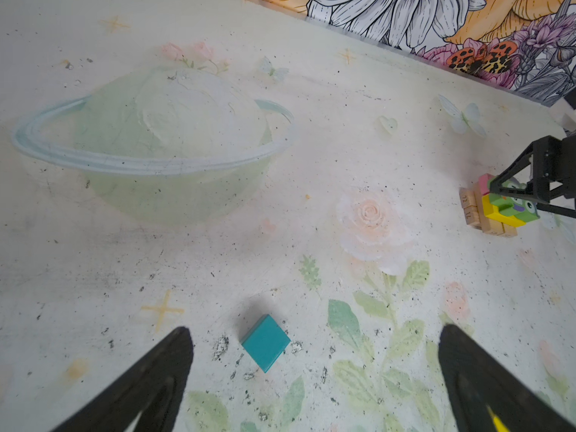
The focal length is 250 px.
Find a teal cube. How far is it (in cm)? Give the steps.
Pixel: (264, 341)
Edges: (250, 329), (279, 354)
Size in the image = √((279 - 250)² + (354 - 329)²) = 38 px
Real size ≈ 3.1 cm
Distance from the camera = focal length × real size / size in the image = 250 × 3.1 / 38 = 20.4 cm
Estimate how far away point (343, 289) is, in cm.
28.5
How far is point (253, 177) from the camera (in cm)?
29.9
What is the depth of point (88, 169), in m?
0.244
